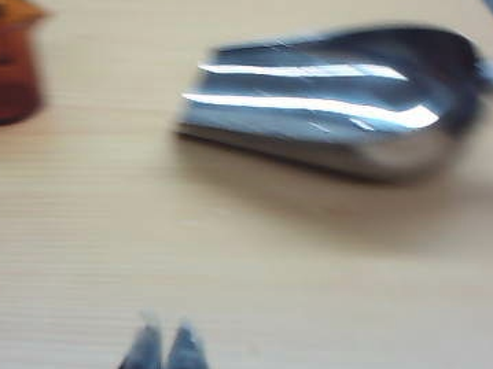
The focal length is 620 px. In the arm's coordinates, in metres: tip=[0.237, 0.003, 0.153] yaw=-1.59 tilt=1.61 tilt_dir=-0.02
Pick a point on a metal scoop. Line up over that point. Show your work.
Metal scoop: pixel (376, 102)
Going straight down, the gripper lands: below the picture
Offset right in the picture ≈ 0.088 m
Offset up in the picture ≈ 0.248 m
Picture right, in the arm's axes = (cos(yaw), sin(yaw)) = (cos(-1.59), sin(-1.59)) = (-0.019, -1.000)
Picture up, in the arm's axes = (-sin(yaw), cos(yaw)) = (1.000, -0.019)
Move = offset right · picture right + offset up · picture up = 0.088 · (-0.019, -1.000) + 0.248 · (1.000, -0.019) = (0.246, -0.093) m
Goal = tip + move = (0.237, 0.003) + (0.246, -0.093) = (0.483, -0.090) m
Length of the move = √(0.246² + (-0.093)²) = 0.263 m
Lined up before moving (within 0.02 m)? 0.263 ≥ 0.02, so no
